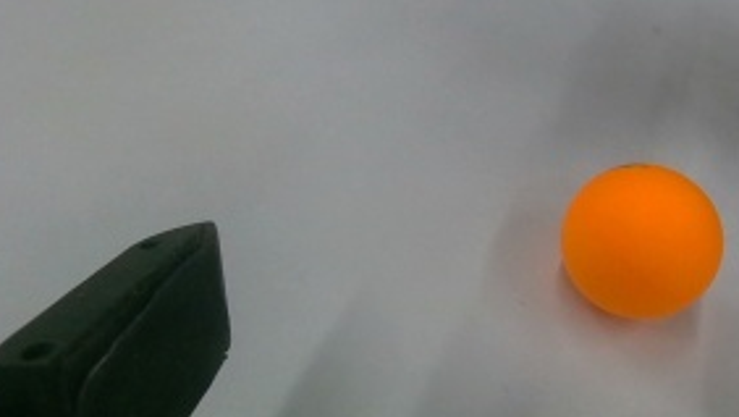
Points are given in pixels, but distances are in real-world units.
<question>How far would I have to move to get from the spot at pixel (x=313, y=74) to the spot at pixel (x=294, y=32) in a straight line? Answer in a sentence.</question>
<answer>Between the spot at pixel (x=313, y=74) and the spot at pixel (x=294, y=32), the distance is 2.9 centimeters.</answer>
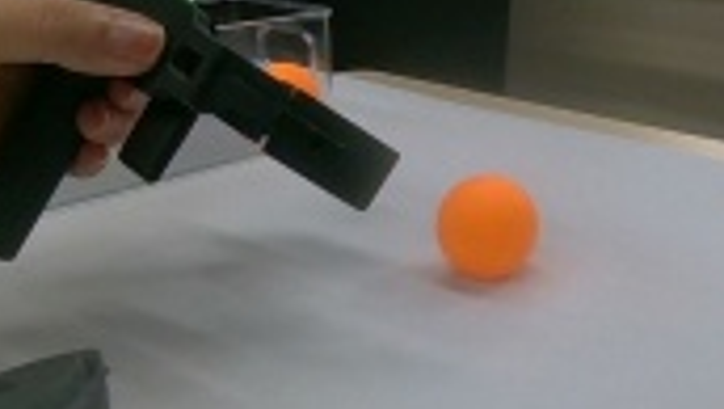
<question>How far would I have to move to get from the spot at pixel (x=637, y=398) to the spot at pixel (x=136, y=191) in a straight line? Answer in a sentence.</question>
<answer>Between the spot at pixel (x=637, y=398) and the spot at pixel (x=136, y=191), the distance is 29.2 centimeters.</answer>
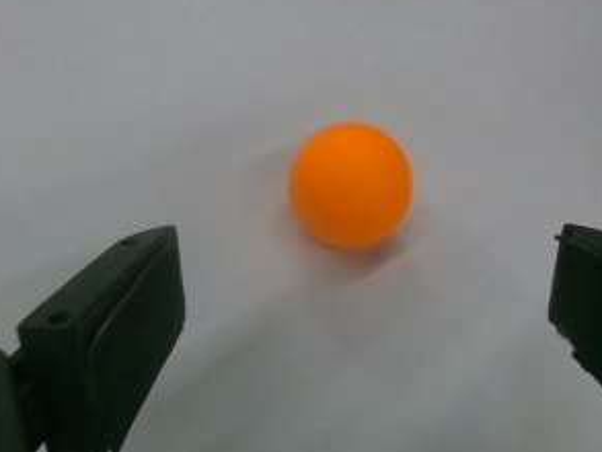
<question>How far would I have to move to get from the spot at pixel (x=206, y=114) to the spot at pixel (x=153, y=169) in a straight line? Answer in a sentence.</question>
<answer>Between the spot at pixel (x=206, y=114) and the spot at pixel (x=153, y=169), the distance is 3.4 centimeters.</answer>
